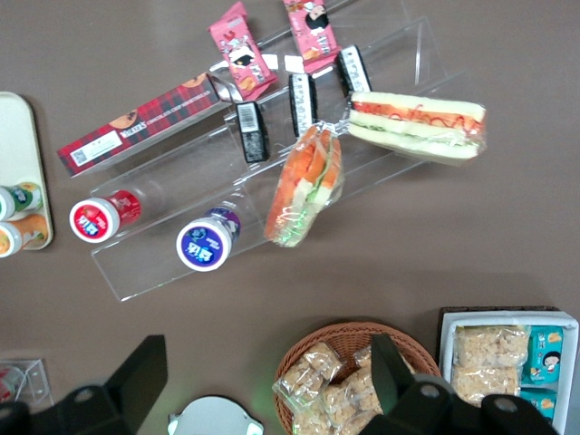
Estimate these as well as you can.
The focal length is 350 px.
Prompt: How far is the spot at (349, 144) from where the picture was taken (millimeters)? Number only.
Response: 559

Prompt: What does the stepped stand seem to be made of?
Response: Clear plastic

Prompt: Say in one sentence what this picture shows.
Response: It shows an assortment of packaged snacks, sandwiches and small round tubs set out on a clear stand and in containers on a grey-brown surface.

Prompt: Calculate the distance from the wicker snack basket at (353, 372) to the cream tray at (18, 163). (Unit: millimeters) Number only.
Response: 685

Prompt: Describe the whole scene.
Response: A clear stepped stand in the upper middle holds pink snack packets, a plaid box, small dark packages, two sandwiches and two round tubs. Below it are a round basket and a white bin filled with wrapped snacks, and more tubs sit on a pale tray at the left. Dark gripper parts reach in from the bottom edge.

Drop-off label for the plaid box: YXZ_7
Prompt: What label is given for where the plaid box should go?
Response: The plaid box should go to YXZ_7.

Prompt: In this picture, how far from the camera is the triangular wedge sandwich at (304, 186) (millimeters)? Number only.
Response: 329

